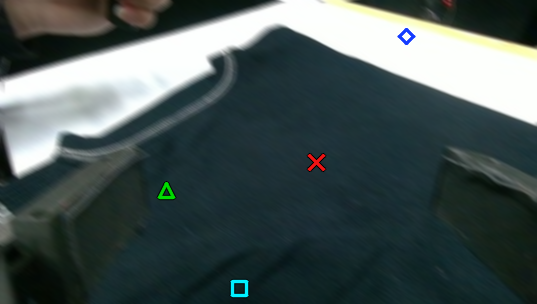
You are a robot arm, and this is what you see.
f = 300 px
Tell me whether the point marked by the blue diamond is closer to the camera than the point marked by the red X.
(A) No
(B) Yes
A

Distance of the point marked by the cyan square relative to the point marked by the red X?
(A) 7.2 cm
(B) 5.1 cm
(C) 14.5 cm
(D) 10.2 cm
D

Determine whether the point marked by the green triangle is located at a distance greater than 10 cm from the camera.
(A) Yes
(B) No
A

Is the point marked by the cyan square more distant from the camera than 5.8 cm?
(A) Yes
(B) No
A

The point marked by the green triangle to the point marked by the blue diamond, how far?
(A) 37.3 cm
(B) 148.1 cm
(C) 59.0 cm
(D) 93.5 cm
A

